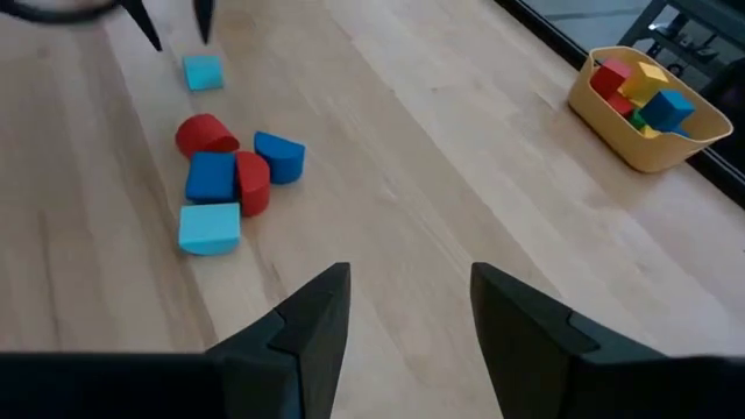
[request] What depth would a depth sensor at the camera report for the red block located at (252, 164)?
[reply] 26.4 centimetres.
[request] What would a ruler say the red block located at (252, 164) is, lengthwise?
[reply] 4.3 centimetres.
